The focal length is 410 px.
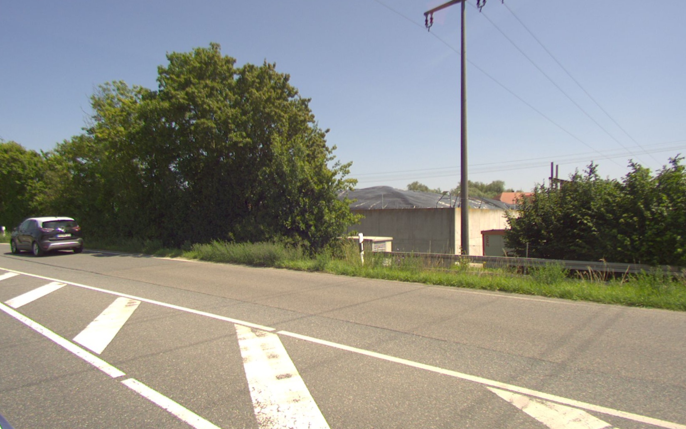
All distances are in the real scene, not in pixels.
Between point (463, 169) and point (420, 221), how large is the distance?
8.26 m

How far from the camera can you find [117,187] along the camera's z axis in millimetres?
21378

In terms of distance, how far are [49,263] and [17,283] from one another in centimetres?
517

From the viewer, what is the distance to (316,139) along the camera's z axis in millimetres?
16914

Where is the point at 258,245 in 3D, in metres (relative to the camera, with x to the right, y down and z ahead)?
(-2.58, 0.91, 12.44)

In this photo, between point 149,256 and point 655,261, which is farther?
point 149,256

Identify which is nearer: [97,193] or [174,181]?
[174,181]

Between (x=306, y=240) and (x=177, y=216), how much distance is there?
755cm

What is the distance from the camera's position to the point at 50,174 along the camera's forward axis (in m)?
27.2

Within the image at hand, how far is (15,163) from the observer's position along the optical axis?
1168 inches

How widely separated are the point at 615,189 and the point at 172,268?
16092mm

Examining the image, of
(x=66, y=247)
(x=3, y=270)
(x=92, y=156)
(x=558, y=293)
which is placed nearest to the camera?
(x=558, y=293)

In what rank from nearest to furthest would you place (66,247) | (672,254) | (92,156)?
(672,254) < (66,247) < (92,156)

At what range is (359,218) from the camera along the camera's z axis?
1475 centimetres

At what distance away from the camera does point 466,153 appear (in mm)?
19209

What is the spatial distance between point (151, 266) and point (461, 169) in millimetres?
13554

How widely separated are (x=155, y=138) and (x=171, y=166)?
160 cm

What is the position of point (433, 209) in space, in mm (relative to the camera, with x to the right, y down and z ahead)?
(5687, -289, 26558)

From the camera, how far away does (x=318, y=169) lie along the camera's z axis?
1498 cm

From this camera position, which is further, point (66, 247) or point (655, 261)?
point (66, 247)

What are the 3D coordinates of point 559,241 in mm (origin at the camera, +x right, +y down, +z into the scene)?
(8366, 1025, 16523)

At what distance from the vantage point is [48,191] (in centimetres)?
2967

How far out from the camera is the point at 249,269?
12.2 meters
